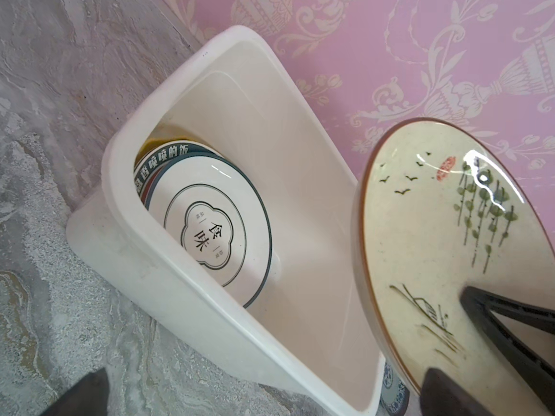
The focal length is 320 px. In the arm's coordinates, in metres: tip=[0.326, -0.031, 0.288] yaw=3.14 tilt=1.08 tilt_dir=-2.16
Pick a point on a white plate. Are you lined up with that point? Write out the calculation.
White plate: at (205, 204)
Spot straight below the gripper: (20, 355)
Error right in the image ~ 0.143 m
Error up in the image ~ 0.150 m
Image right, in the arm's axes = (cos(yaw), sin(yaw)) = (cos(3.14), sin(3.14)) = (-1.000, 0.002)
Image up, in the arm's axes = (-sin(yaw), cos(yaw)) = (-0.002, -1.000)
Move = error right * image right + error up * image up = 0.143 * (-1.000, 0.002) + 0.150 * (-0.002, -1.000) = (-0.143, -0.150) m
Goal = tip + move = (0.326, -0.031) + (-0.143, -0.150) = (0.183, -0.181) m
Distance to move = sqrt((-0.143)**2 + (-0.150)**2) = 0.207 m
Lined up (within 0.02 m)? 0.207 >= 0.02, so no
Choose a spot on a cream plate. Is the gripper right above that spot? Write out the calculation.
Cream plate: at (448, 226)
Spot straight below the gripper: (20, 355)
Error right in the image ~ 0.168 m
Error up in the image ~ 0.077 m
Image right, in the arm's axes = (cos(yaw), sin(yaw)) = (cos(3.14), sin(3.14)) = (-1.000, 0.002)
Image up, in the arm's axes = (-sin(yaw), cos(yaw)) = (-0.002, -1.000)
Move = error right * image right + error up * image up = 0.168 * (-1.000, 0.002) + 0.077 * (-0.002, -1.000) = (-0.168, -0.077) m
Goal = tip + move = (0.326, -0.031) + (-0.168, -0.077) = (0.158, -0.108) m
Distance to move = sqrt((-0.168)**2 + (-0.077)**2) = 0.185 m
Lined up (within 0.02 m)? 0.185 >= 0.02, so no
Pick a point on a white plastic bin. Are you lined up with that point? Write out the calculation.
White plastic bin: at (225, 85)
Spot straight below the gripper: (20, 355)
Error right in the image ~ 0.104 m
Error up in the image ~ 0.247 m
Image right, in the arm's axes = (cos(yaw), sin(yaw)) = (cos(3.14), sin(3.14)) = (-1.000, 0.002)
Image up, in the arm's axes = (-sin(yaw), cos(yaw)) = (-0.002, -1.000)
Move = error right * image right + error up * image up = 0.104 * (-1.000, 0.002) + 0.247 * (-0.002, -1.000) = (-0.104, -0.247) m
Goal = tip + move = (0.326, -0.031) + (-0.104, -0.247) = (0.222, -0.278) m
Distance to move = sqrt((-0.104)**2 + (-0.247)**2) = 0.268 m
Lined up (within 0.02 m)? 0.268 >= 0.02, so no
